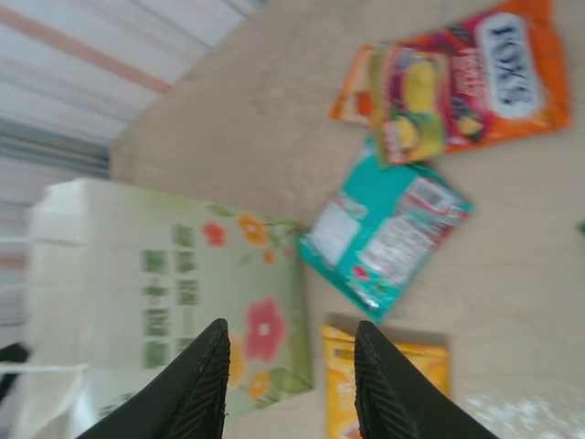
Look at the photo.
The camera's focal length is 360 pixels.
(1) Keeping the camera still, which direction would the orange packet near <472, 84> have to move to be centred left-to-right in the image? Select left or right.
A. right
B. left
Solution: B. left
(2) Assess: is the teal packet near <380, 228> too wide for a finger spread of 20 centimetres?
A. Yes
B. No
Solution: B. No
(3) Would a person carrying the orange packet near <472, 84> over to the teal packet near <380, 228> have to move it toward the right or the left side of the photo?
A. left
B. right
Solution: A. left
(4) Relative to the photo, should the teal packet near <380, 228> be pushed down or up so it arrives at the orange packet near <472, 84>?
A. up
B. down
Solution: A. up
